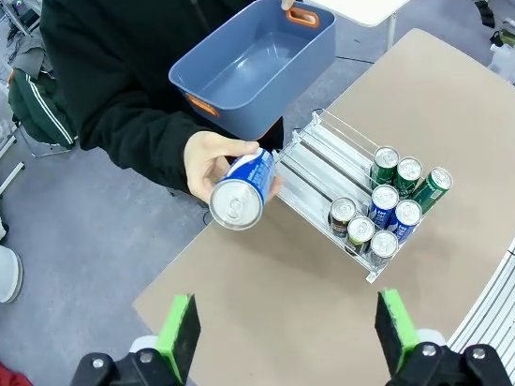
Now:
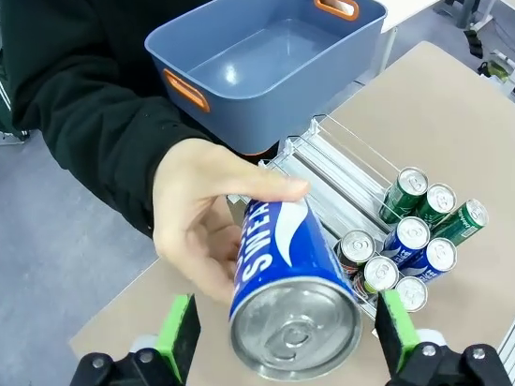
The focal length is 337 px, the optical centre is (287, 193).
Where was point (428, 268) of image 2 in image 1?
[398, 224]
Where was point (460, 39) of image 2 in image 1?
[471, 11]
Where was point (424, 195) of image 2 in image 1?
[395, 167]
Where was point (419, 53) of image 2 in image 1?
[408, 42]
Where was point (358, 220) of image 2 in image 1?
[352, 191]
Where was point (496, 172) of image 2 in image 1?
[478, 142]
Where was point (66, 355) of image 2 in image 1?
[125, 334]
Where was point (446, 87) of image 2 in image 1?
[432, 70]
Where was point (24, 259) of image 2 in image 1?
[82, 254]
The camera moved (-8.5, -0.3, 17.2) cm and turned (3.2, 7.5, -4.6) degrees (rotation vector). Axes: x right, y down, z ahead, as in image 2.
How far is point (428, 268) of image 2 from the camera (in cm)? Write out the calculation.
Same point in image 1: (398, 224)
Lens distortion: too large to triangulate
Estimated depth ≈ 46.0 cm
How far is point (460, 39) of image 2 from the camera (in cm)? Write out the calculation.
Same point in image 1: (471, 11)
Lens distortion: too large to triangulate
Estimated depth ≈ 235.5 cm
